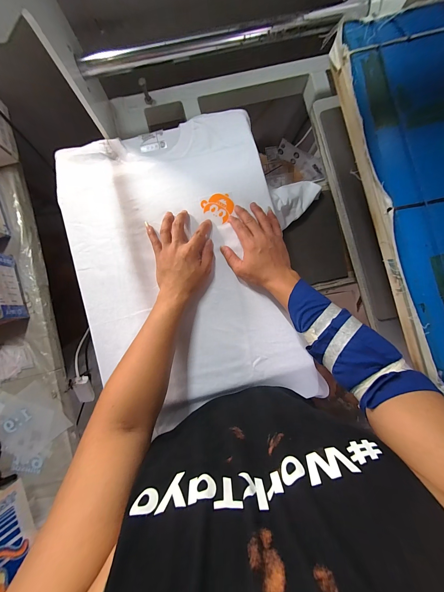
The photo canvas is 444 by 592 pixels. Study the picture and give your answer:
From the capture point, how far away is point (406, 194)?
34.5 centimetres

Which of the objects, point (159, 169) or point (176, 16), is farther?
point (176, 16)

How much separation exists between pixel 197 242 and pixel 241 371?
10.02 inches

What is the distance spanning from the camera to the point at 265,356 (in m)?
0.448

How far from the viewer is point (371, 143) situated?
1.182ft

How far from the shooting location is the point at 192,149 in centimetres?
47.7

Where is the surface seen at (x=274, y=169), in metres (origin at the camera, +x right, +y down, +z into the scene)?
(0.229, -0.557, 1.026)

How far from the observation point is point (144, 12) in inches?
20.75

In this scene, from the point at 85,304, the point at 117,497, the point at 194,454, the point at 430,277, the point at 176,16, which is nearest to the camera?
the point at 117,497

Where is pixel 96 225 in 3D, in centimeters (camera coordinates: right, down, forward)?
(-24.3, -13.6, 45.2)

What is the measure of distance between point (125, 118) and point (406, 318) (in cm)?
75.5

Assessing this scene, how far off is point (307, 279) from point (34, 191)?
0.768m

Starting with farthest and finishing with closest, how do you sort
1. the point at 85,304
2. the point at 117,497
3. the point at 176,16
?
the point at 176,16
the point at 85,304
the point at 117,497

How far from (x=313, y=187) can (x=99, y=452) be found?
62.0 cm

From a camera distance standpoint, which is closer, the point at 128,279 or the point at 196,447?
the point at 196,447

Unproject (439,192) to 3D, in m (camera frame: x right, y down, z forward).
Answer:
(0.317, -0.152, 0.341)

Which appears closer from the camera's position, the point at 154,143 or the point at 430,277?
the point at 430,277

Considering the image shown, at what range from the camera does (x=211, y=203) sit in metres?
0.460

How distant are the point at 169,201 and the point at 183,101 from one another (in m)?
0.347

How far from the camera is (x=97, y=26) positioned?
1.653 feet

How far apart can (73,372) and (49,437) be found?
0.157 metres

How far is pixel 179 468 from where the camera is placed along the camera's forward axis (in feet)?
0.768

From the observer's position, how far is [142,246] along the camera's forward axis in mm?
451
